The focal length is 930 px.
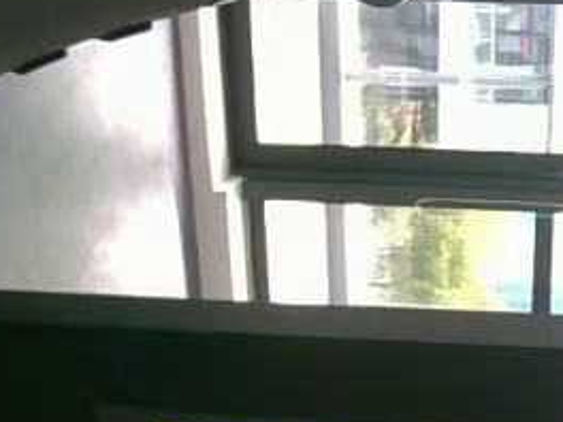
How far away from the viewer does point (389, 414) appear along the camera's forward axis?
0.459 metres

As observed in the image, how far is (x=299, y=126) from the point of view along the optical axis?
9.334 feet

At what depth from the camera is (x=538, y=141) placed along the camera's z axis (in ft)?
8.485

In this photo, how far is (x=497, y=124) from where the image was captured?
261.7cm

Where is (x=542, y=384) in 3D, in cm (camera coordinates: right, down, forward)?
(12.3, 8.3, 42.6)

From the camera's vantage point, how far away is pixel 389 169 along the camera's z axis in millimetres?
2762

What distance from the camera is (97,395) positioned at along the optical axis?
515mm

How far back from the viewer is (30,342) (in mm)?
516

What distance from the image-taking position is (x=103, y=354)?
503mm

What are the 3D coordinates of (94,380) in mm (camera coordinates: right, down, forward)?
(-91, 87, 511)

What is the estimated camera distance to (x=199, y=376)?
489mm
